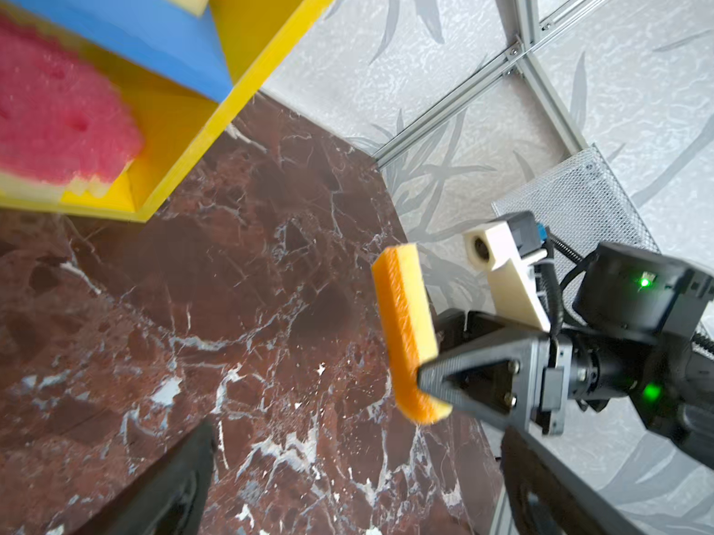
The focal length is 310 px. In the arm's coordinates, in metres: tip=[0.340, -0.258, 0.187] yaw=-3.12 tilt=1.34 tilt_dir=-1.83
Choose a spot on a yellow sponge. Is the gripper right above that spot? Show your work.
Yellow sponge: pixel (409, 331)
Going straight down, the gripper lands at: (120, 506)
Offset right in the picture ≈ 0.081 m
Offset up in the picture ≈ 0.082 m
Picture right, in the arm's axes = (cos(yaw), sin(yaw)) = (cos(-3.12), sin(-3.12)) = (-1.000, -0.022)
Picture up, in the arm's axes = (-sin(yaw), cos(yaw)) = (0.022, -1.000)
Move = offset right * picture right + offset up * picture up = 0.081 * (-1.000, -0.022) + 0.082 * (0.022, -1.000) = (-0.079, -0.084) m
Goal = tip + move = (0.340, -0.258) + (-0.079, -0.084) = (0.261, -0.342) m
Distance to move = sqrt((-0.079)^2 + (-0.084)^2) = 0.115 m
Lined up (within 0.02 m)? 0.115 >= 0.02, so no
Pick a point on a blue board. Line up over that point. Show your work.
Blue board: pixel (133, 24)
Going straight down, the gripper lands at: (120, 506)
Offset right in the picture ≈ -0.116 m, after correcting for the viewing angle (in raw pixels, the point is right of the landing spot)
Offset up in the picture ≈ 0.139 m
Picture right, in the arm's axes = (cos(yaw), sin(yaw)) = (cos(-3.12), sin(-3.12)) = (-1.000, -0.022)
Picture up, in the arm's axes = (-sin(yaw), cos(yaw)) = (0.022, -1.000)
Move = offset right * picture right + offset up * picture up = -0.116 * (-1.000, -0.022) + 0.139 * (0.022, -1.000) = (0.119, -0.136) m
Goal = tip + move = (0.340, -0.258) + (0.119, -0.136) = (0.459, -0.394) m
Distance to move = sqrt(0.119^2 + (-0.136)^2) = 0.181 m
Lined up already (within 0.02 m)? 0.181 >= 0.02, so no
